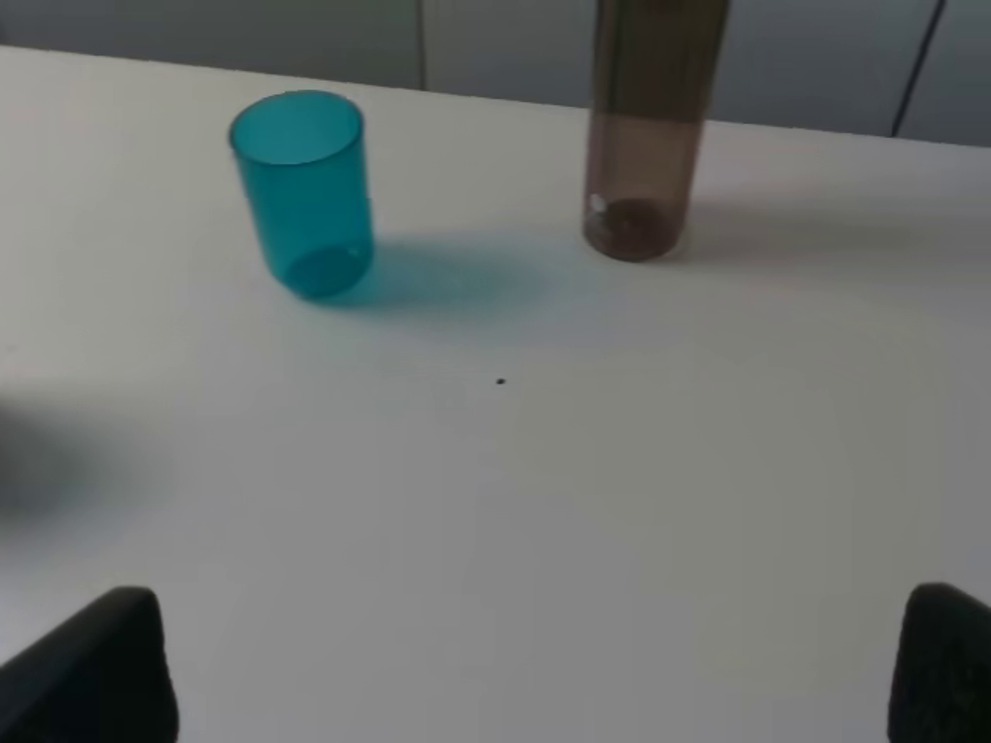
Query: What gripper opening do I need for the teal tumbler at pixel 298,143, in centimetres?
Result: 6.4 centimetres
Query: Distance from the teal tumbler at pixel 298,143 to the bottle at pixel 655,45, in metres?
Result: 0.219 metres
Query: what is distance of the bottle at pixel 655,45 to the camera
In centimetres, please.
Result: 45.9 centimetres
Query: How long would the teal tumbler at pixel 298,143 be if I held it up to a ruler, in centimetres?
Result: 11.5 centimetres
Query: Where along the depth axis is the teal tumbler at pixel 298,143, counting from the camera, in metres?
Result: 0.557 metres
